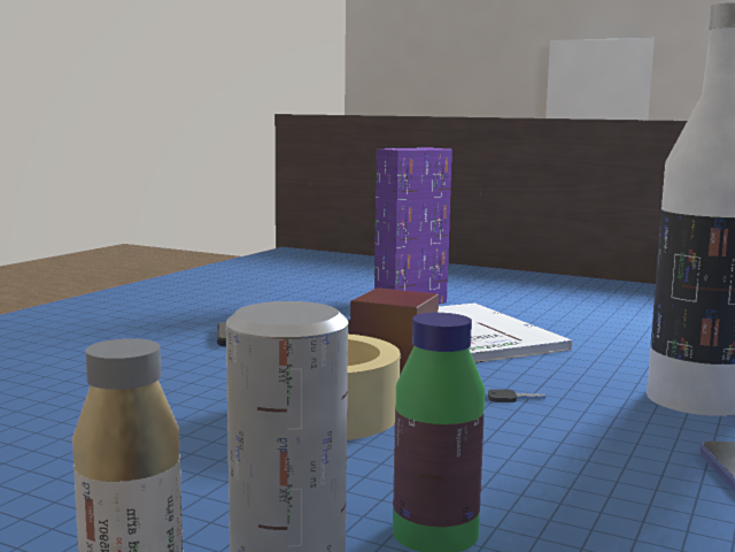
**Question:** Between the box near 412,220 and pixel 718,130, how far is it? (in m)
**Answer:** 0.397

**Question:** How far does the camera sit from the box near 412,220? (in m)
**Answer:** 0.948

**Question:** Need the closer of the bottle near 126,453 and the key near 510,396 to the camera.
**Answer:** bottle

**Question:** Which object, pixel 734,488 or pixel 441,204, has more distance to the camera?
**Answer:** pixel 441,204

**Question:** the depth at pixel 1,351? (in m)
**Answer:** 0.776

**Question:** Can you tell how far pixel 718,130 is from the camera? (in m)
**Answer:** 0.609

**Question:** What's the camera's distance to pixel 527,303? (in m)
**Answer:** 1.009

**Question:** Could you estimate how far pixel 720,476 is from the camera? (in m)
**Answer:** 0.524

